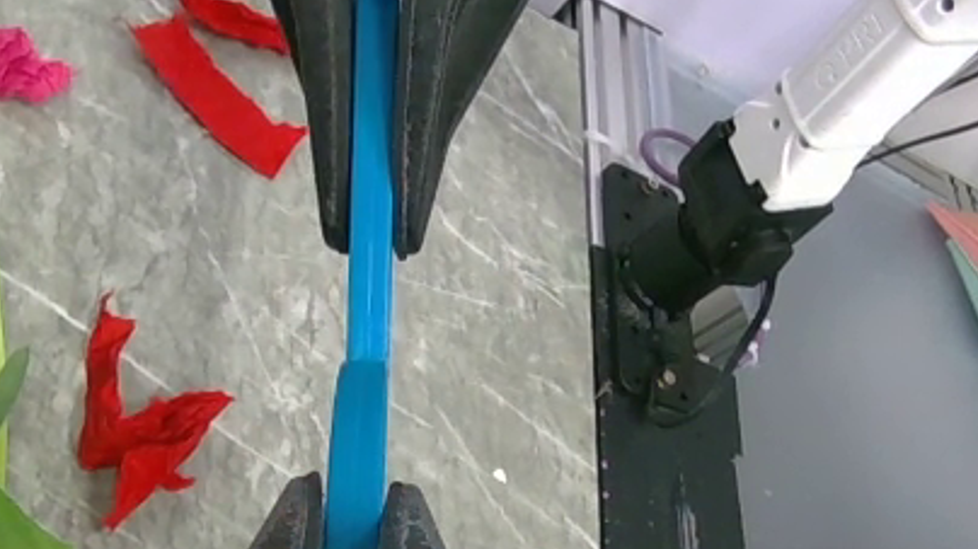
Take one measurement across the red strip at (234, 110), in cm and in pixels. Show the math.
Real size ~ 11.3 cm
Opposite edges: (143, 25), (286, 159)
Size in the image = sqrt((286 - 143)**2 + (159 - 25)**2) = 196 px
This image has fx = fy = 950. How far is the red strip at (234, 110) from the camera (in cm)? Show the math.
Distance from the camera = focal length * real size / size in the image = 950 * 11.3 / 196 = 54.8 cm
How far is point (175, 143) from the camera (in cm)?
54.0
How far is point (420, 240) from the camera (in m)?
0.180
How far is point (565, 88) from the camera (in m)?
0.747
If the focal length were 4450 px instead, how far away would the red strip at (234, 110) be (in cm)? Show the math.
Distance from the camera = focal length * real size / size in the image = 4450 * 11.3 / 196 = 256.6 cm
